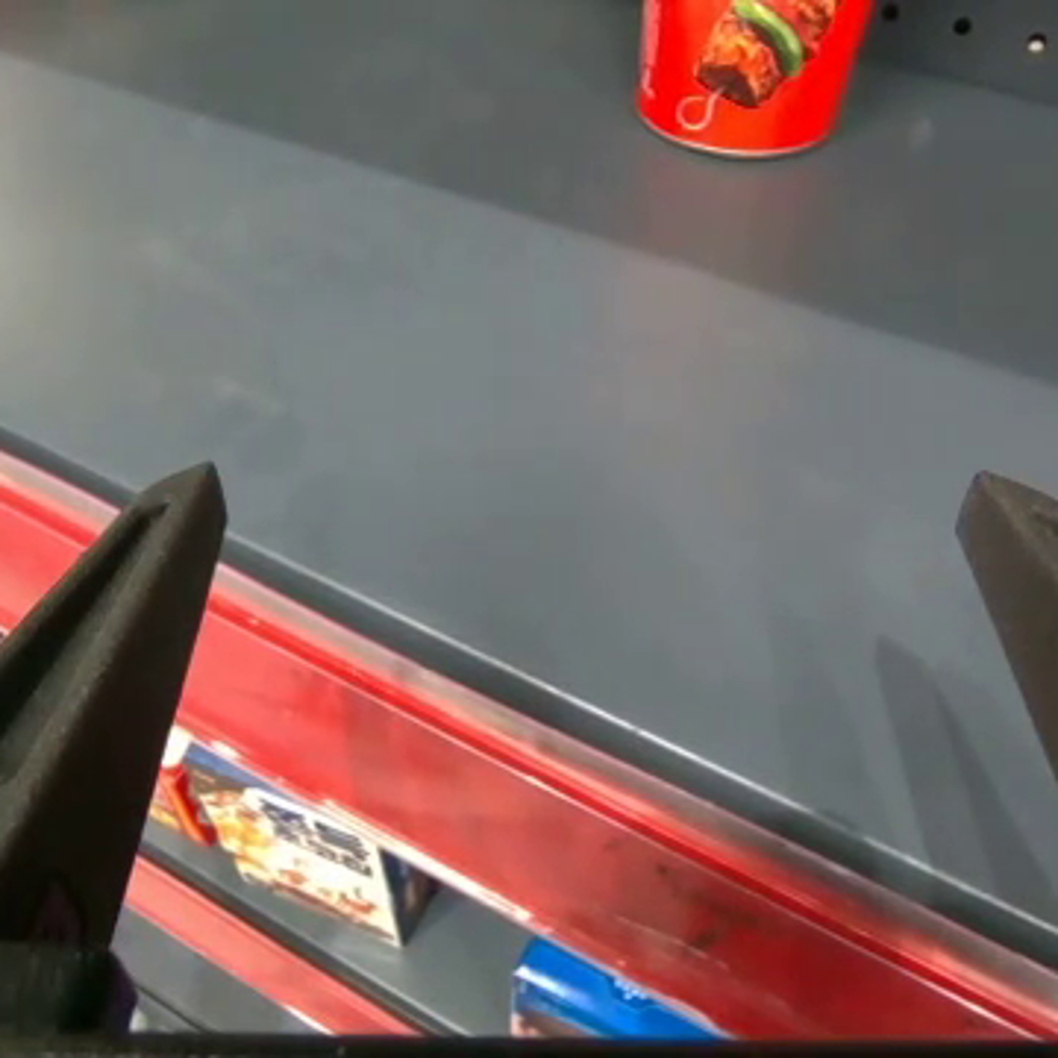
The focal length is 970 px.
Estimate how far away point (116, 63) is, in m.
0.310
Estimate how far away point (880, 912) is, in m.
0.148
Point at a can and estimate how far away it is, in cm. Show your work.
Pixel: (747, 60)
Edge pixels: (642, 79), (847, 79)
Size in the image = 847 - 642 = 205 px
True size ≈ 6.1 cm
Depth = focal length * true size / size in the image = 970 * 6.1 / 205 = 28.9 cm
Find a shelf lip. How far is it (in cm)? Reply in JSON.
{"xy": [706, 909], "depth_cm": 16.0}
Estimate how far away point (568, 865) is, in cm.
17.2
